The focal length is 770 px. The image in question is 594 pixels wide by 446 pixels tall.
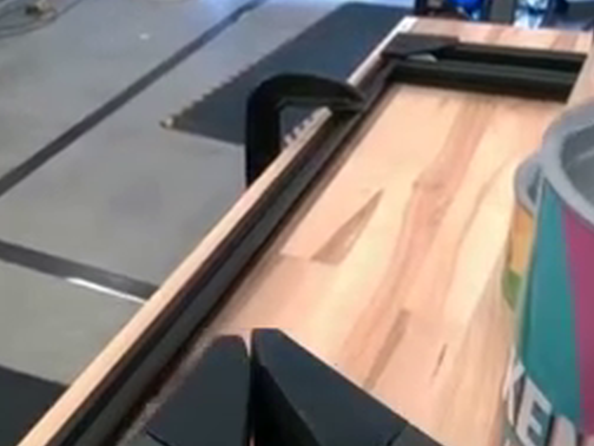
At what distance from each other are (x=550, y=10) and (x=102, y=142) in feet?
5.32

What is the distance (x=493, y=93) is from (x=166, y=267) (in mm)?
1299

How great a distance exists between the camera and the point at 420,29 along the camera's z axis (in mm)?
862

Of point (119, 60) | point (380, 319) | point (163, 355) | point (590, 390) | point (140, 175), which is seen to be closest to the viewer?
point (590, 390)

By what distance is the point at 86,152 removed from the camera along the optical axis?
7.932 feet

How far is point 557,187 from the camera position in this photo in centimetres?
11.3

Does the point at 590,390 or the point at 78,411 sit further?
the point at 78,411

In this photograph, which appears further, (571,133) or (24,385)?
(24,385)

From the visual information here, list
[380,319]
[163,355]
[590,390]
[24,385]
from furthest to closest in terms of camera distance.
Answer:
[24,385] → [380,319] → [163,355] → [590,390]

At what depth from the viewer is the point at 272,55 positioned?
3098 millimetres

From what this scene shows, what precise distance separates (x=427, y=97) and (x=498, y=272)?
0.26 metres

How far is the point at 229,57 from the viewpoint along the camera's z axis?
3.09m

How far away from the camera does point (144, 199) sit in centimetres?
217.2

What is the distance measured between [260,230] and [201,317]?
0.324 feet

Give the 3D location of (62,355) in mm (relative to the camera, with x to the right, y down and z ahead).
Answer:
(-515, 290, 1617)

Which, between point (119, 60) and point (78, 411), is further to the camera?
point (119, 60)

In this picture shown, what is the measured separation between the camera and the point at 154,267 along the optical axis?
189.1 cm

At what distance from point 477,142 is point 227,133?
193.2 centimetres

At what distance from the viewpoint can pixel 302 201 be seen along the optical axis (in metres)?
0.56

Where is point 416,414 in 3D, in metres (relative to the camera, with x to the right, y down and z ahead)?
(0.057, 0.094, 0.389)

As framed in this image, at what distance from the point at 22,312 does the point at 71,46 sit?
1831 millimetres

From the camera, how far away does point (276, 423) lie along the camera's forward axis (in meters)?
0.09

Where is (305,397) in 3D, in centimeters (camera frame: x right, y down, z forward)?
(0.1, 1.9, 8.4)
